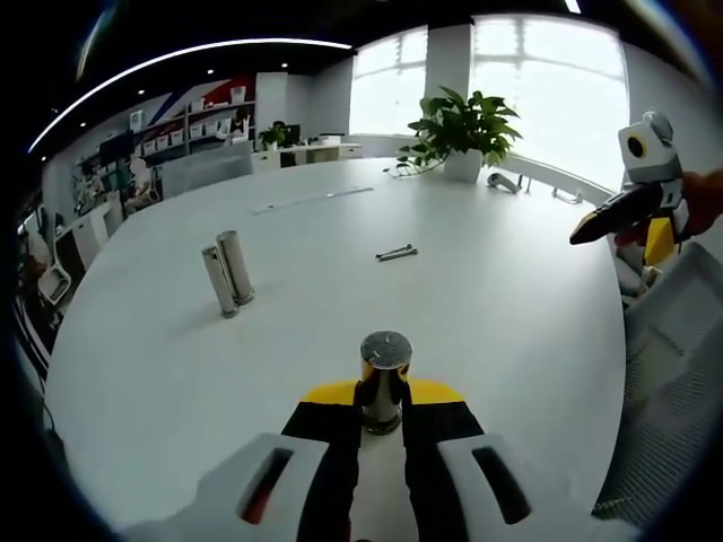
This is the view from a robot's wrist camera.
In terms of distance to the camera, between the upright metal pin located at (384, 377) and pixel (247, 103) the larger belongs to pixel (247, 103).
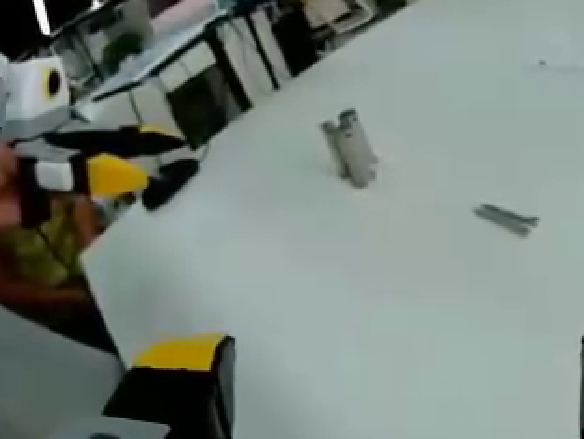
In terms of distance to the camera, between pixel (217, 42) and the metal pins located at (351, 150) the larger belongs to pixel (217, 42).
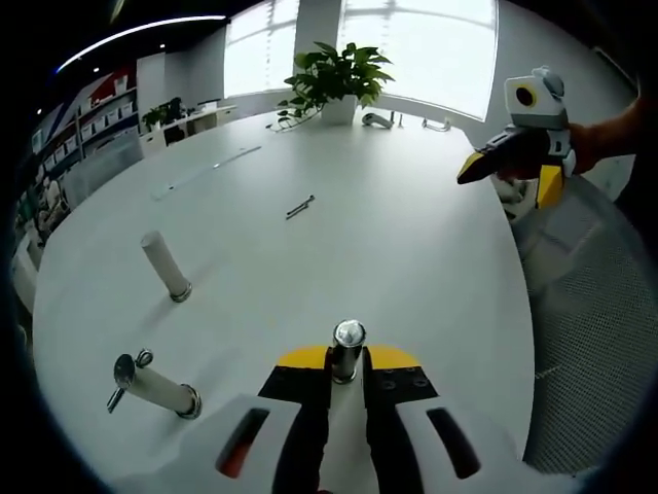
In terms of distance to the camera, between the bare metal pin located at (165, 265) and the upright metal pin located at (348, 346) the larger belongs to the bare metal pin.
